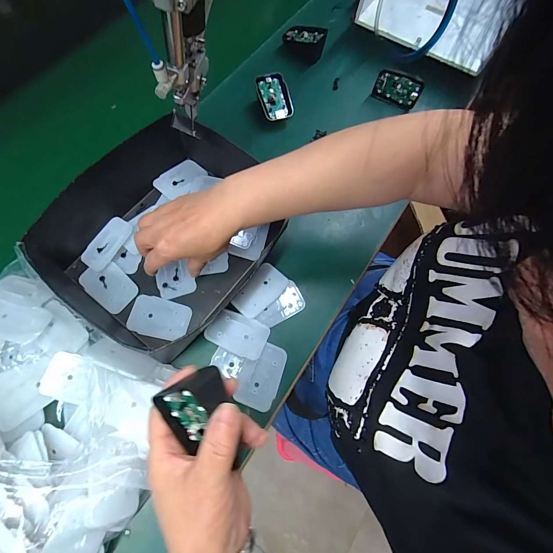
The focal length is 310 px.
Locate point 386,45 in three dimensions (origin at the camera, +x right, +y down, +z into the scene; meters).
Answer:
(0.176, -0.376, 0.511)

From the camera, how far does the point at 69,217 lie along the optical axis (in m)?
0.338

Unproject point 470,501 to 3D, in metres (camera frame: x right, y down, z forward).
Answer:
(0.106, 0.125, 0.186)

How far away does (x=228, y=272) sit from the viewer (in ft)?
1.283

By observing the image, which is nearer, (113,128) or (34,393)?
(34,393)

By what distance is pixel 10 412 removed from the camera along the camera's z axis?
30.2 centimetres

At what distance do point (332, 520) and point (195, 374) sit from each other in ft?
3.132

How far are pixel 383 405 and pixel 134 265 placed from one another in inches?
12.32

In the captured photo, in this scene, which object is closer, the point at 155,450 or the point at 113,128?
the point at 155,450

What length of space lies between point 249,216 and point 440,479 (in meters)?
0.230

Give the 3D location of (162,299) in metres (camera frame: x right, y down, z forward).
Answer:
(-0.139, 0.028, 0.370)

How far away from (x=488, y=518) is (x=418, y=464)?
5.3 centimetres

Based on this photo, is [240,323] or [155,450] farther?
[240,323]

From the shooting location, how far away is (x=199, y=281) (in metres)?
0.382

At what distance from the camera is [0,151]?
673 mm

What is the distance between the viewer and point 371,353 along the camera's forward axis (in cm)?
30.0

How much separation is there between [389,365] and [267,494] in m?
0.838

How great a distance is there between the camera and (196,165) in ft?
1.429

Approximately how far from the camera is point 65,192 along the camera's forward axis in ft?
1.044

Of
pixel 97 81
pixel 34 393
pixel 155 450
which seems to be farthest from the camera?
pixel 97 81

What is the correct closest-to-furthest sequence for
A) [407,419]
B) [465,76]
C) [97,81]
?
1. [407,419]
2. [465,76]
3. [97,81]

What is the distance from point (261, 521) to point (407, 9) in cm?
122.5

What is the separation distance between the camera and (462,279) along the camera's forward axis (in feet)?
0.839
